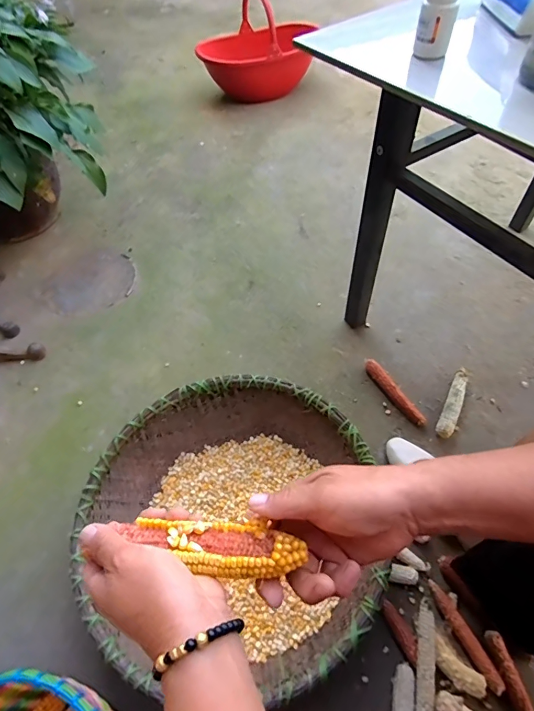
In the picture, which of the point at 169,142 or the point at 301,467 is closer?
the point at 301,467

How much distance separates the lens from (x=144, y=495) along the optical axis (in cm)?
76.9

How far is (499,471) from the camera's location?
26.5 cm

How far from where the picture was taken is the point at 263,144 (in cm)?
153.4

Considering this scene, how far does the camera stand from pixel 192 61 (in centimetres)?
197.5

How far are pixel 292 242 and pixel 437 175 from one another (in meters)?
0.553

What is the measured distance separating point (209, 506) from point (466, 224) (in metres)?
0.644

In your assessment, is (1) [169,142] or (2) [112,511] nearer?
(2) [112,511]

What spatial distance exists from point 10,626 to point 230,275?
0.879 meters

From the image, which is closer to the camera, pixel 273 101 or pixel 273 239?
pixel 273 239

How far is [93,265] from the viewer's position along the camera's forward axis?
118.8 cm

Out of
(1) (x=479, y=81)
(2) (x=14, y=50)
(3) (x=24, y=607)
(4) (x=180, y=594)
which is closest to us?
(4) (x=180, y=594)

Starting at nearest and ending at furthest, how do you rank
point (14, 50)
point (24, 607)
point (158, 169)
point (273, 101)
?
point (24, 607)
point (14, 50)
point (158, 169)
point (273, 101)

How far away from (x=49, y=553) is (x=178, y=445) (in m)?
0.299

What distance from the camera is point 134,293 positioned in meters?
1.113

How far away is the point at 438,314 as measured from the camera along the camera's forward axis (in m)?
1.023

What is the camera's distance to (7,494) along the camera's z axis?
31.87 inches

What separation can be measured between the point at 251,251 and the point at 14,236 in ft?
2.451

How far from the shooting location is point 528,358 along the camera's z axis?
3.094ft

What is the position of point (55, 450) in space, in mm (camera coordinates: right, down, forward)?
(-447, 202, 855)

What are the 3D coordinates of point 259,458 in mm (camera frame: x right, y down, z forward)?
(-15, 205, 805)

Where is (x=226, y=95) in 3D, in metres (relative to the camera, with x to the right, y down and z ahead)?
(-0.176, -1.128, 1.757)

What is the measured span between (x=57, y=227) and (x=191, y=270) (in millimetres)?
517
